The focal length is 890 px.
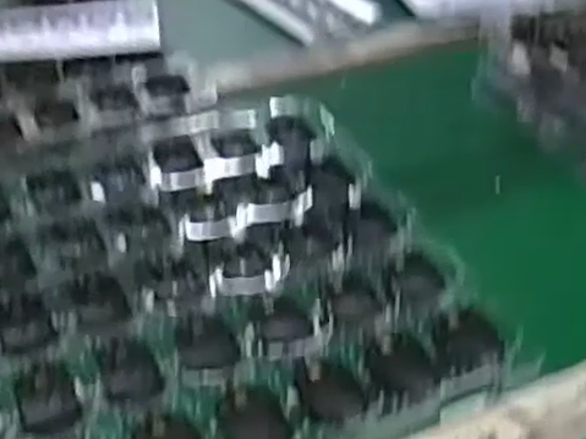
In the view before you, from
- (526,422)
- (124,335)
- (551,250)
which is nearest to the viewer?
(526,422)

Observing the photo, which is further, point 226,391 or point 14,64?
point 14,64

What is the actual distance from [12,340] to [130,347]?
0.229ft

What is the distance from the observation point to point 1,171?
2.177ft

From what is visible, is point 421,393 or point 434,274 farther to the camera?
point 434,274

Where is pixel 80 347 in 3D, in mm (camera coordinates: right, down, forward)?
(-123, 75, 525)

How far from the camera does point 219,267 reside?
1.906 ft

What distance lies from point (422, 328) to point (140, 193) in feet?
0.766

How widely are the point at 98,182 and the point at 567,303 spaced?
383 mm

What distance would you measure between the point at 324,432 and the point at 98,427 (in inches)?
4.73

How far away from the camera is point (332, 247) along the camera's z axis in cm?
59.5

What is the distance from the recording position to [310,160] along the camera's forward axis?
0.680 m

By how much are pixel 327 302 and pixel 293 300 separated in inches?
0.85

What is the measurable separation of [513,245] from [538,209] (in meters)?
0.042

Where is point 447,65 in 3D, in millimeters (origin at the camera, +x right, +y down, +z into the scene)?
(141, -140, 807)

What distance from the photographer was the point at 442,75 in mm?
807

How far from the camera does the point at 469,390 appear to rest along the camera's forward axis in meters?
0.492

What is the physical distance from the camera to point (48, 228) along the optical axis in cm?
61.8

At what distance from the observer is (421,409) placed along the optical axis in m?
0.485

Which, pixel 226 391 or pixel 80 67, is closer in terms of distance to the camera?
pixel 226 391

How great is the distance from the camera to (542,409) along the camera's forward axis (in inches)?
19.21

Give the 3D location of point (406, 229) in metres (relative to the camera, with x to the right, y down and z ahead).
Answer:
(0.078, 0.007, 0.600)

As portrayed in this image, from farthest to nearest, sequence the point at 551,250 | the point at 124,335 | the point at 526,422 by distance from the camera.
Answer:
the point at 551,250
the point at 124,335
the point at 526,422
